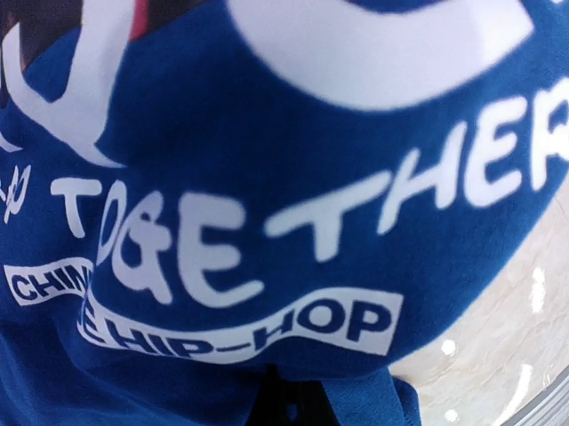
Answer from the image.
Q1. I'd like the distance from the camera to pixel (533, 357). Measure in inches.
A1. 5.6in from the camera.

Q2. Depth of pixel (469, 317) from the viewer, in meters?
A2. It's 0.115m away.

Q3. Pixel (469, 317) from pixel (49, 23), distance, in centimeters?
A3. It's about 19.4cm.

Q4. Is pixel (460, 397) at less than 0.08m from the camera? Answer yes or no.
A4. No

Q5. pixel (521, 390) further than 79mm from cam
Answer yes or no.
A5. Yes

